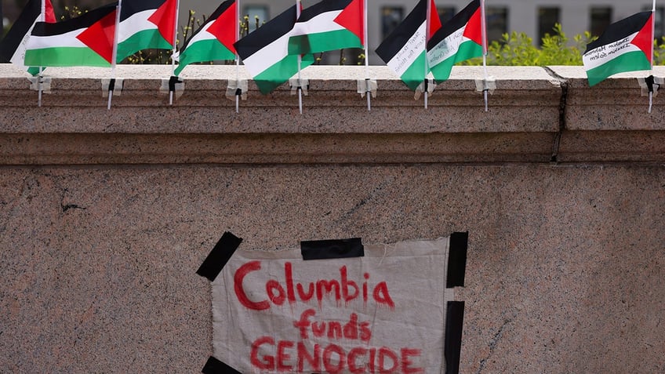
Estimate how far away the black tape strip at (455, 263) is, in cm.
317.8
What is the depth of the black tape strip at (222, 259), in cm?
310.2
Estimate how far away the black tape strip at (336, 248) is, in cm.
312.7
